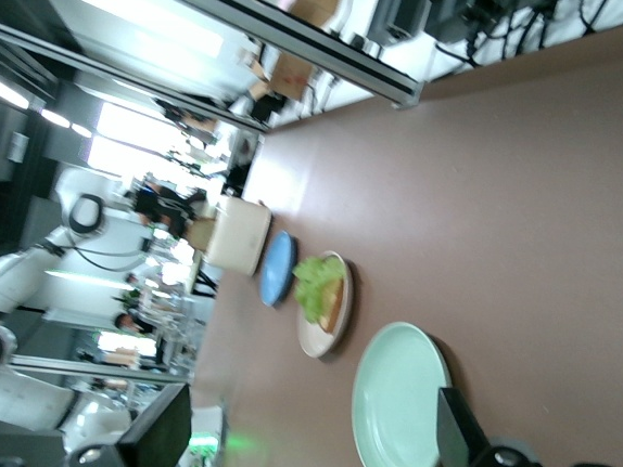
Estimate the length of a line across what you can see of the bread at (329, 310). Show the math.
Actual size ≈ 9.5 cm
Edge pixels: (327, 333), (333, 280)
Apparent size = sqrt((333 - 327)^2 + (333 - 280)^2) = 53 px
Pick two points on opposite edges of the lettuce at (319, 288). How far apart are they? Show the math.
Actual size ≈ 11.1 cm
Edge pixels: (319, 258), (319, 318)
Apparent size = 318 - 258 = 60 px
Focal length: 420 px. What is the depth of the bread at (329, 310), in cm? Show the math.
Depth = focal length * actual size / apparent size = 420 * 9.5 / 53 = 75.3 cm
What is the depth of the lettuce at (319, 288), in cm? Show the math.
Depth = focal length * actual size / apparent size = 420 * 11.1 / 60 = 77.7 cm
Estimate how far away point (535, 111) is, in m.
0.473
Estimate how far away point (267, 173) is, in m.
1.595
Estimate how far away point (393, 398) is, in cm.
55.9
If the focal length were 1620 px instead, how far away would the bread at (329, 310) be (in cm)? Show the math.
Depth = focal length * actual size / apparent size = 1620 * 9.5 / 53 = 290.4 cm
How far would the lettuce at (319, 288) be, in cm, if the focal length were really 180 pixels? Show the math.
Depth = focal length * actual size / apparent size = 180 * 11.1 / 60 = 33.3 cm
